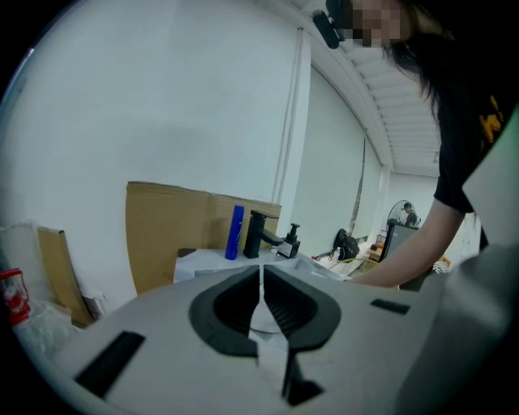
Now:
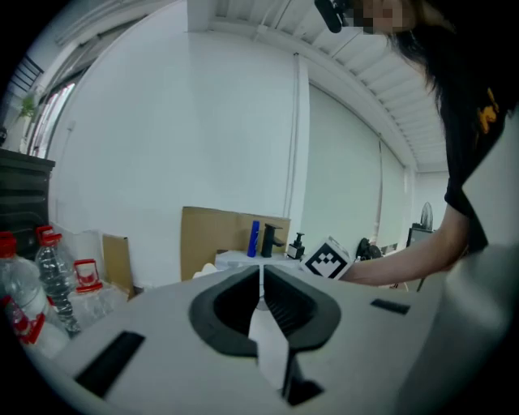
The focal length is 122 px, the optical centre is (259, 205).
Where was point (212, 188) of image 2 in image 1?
[175, 154]
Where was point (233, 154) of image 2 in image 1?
[211, 110]
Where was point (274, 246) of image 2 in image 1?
[263, 242]
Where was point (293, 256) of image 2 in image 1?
[287, 254]
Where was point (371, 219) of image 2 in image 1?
[349, 212]
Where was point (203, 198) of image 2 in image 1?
[159, 170]
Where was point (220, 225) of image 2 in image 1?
[185, 212]
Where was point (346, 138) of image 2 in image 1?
[337, 127]
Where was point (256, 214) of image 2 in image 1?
[237, 197]
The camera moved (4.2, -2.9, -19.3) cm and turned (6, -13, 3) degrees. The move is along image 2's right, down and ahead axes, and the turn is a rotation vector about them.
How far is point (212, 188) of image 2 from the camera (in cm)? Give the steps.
Same point in image 1: (175, 154)
Lens distortion: too large to triangulate
Depth by eye ≈ 61.7 cm
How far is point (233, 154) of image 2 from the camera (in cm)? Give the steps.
Same point in image 1: (211, 110)
Lens distortion: too large to triangulate
Depth by eye ≈ 64.1 cm
